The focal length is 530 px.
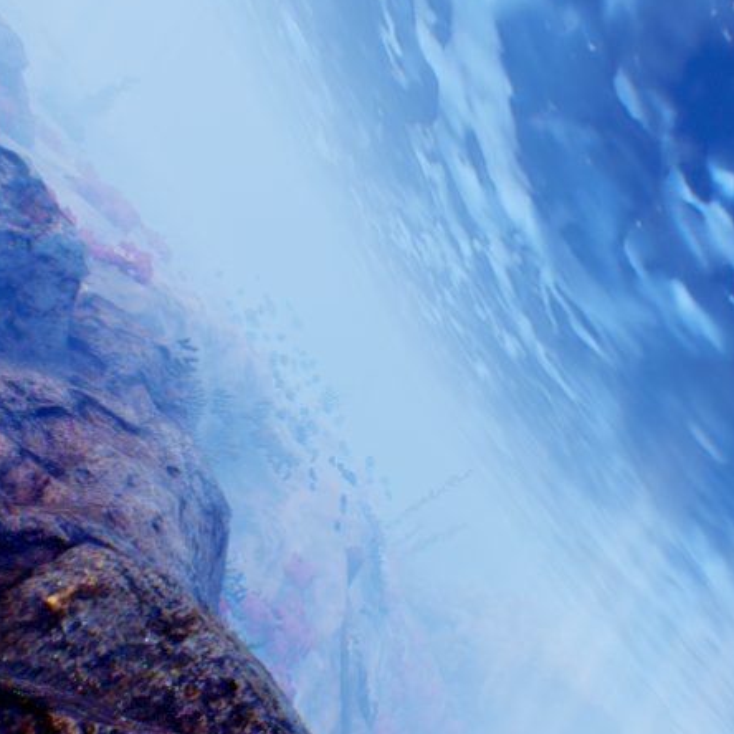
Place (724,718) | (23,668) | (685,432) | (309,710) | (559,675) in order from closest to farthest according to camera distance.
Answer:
(23,668)
(685,432)
(309,710)
(724,718)
(559,675)

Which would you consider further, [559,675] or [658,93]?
[559,675]

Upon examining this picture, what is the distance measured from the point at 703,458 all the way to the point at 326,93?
26122mm

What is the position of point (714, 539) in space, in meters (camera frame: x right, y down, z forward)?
(9.77, 4.86, 13.66)

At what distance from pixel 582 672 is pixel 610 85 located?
4558 cm

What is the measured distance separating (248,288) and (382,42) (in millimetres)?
58605

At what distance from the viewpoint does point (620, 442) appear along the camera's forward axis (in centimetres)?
1646

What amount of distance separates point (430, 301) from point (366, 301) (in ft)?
134

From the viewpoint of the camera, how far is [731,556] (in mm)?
13236

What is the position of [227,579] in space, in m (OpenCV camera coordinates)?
(-4.15, 6.44, 15.54)

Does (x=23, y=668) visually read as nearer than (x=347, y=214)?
Yes

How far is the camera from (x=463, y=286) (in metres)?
24.4

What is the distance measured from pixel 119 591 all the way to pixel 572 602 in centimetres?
5138

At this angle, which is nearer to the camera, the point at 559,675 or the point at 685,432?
the point at 685,432

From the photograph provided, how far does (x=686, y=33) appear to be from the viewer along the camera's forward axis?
750cm

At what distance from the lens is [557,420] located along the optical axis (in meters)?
21.5

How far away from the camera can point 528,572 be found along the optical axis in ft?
226

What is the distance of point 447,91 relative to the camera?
618 inches

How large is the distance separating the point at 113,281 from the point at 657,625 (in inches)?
1049

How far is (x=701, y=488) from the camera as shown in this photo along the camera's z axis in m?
13.0

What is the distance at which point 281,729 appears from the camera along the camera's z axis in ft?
5.93

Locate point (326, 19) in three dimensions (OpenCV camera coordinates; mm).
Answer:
(-1461, -13528, 22962)

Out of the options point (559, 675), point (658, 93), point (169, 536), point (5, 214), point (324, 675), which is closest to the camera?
point (169, 536)
